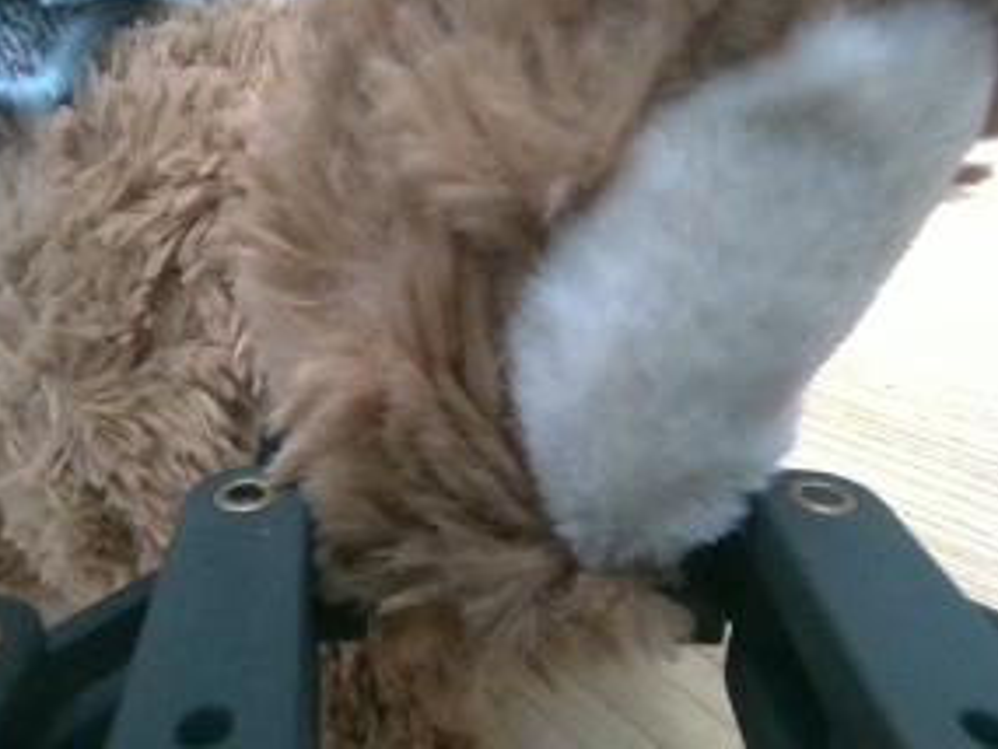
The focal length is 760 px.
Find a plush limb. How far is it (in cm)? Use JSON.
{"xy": [698, 292], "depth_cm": 6.0}
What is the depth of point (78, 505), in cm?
9.9
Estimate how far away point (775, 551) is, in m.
0.067
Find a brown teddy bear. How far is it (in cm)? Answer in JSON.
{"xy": [463, 215], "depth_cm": 6.6}
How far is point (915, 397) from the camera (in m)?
0.167
